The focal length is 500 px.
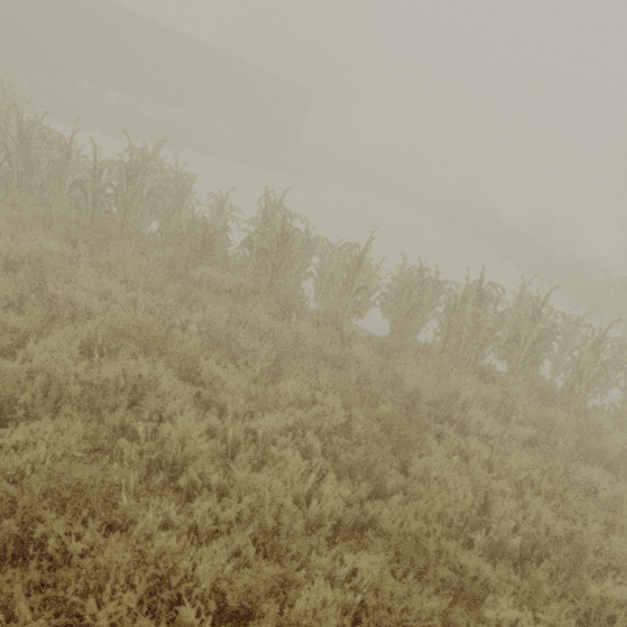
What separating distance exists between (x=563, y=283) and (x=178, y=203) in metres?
17.0

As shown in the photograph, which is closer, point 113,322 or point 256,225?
point 113,322

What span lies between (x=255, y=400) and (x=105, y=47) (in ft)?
87.9

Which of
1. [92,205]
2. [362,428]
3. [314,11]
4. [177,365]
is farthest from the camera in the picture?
[314,11]

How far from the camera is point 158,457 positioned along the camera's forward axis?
182 inches

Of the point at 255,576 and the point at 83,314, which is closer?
the point at 255,576

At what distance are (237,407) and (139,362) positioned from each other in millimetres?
1074

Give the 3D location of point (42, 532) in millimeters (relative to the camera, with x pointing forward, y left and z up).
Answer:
(3435, 1718, -1429)

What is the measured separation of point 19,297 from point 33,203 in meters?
4.33

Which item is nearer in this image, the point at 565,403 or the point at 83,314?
the point at 83,314

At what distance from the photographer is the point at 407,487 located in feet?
16.4

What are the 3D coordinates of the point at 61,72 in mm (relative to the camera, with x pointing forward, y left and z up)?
(24982, 11099, 10780)

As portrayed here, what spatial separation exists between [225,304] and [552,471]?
515 cm

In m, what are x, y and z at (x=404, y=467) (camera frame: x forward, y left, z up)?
(5.64, -1.08, -1.80)

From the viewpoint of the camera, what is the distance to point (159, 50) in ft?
93.0

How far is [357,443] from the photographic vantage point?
5.55 m

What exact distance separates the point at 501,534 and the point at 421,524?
1182mm

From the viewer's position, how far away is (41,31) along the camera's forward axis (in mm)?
24719

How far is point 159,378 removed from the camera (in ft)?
18.1

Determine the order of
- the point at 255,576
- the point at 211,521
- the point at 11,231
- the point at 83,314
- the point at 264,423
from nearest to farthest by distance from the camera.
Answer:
the point at 255,576
the point at 211,521
the point at 264,423
the point at 83,314
the point at 11,231

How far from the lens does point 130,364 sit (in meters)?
5.15
